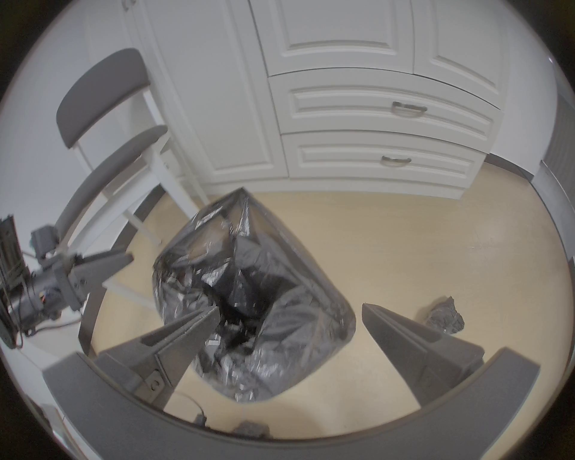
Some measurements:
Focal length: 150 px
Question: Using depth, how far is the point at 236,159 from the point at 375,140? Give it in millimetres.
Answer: It's about 515 mm.

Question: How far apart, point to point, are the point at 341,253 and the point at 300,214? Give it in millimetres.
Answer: The distance is about 219 mm.

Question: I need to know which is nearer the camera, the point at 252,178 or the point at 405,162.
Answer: The point at 405,162 is the nearer one.

